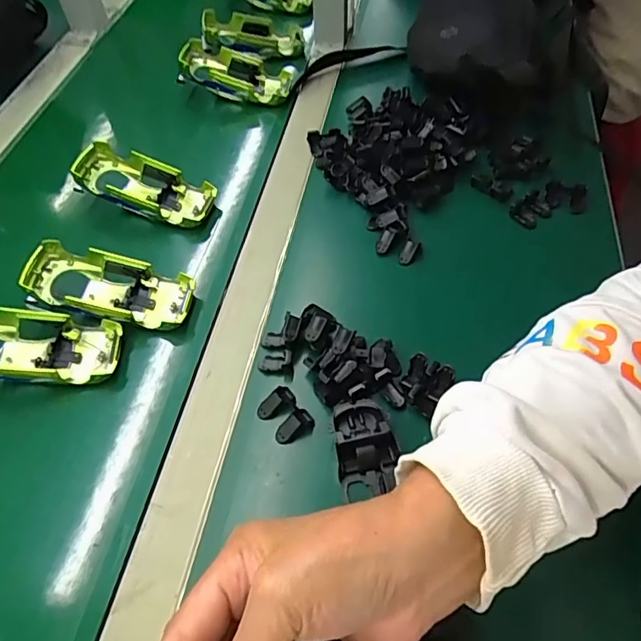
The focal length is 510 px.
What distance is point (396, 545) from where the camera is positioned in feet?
0.667

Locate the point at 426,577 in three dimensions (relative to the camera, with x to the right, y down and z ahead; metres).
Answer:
(0.043, 0.105, 0.208)

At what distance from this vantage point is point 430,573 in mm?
208

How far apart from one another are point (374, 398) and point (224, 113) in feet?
1.484

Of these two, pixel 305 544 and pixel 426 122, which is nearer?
pixel 305 544

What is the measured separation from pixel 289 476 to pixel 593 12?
2.940ft

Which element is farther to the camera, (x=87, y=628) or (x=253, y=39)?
(x=253, y=39)

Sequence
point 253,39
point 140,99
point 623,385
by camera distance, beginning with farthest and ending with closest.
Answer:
point 140,99 → point 253,39 → point 623,385

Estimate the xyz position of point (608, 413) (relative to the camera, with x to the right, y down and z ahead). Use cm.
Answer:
(13.8, 4.5, 24.4)

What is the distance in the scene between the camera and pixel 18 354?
0.415m

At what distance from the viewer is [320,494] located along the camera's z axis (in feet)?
1.127

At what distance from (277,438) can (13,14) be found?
0.650m

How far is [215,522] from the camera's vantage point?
0.337 m

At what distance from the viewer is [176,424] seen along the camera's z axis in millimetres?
382

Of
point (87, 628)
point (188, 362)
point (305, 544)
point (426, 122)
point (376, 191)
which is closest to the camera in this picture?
point (305, 544)

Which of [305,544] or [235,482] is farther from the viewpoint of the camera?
[235,482]

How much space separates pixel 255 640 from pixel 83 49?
764 mm

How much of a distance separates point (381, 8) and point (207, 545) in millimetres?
851

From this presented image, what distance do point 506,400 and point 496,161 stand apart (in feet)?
1.186

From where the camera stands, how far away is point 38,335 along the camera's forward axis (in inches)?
16.66

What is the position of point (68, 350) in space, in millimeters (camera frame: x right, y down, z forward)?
(-207, 25, 417)

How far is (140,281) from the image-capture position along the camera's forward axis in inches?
17.63

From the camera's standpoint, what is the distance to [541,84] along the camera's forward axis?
20.60 inches
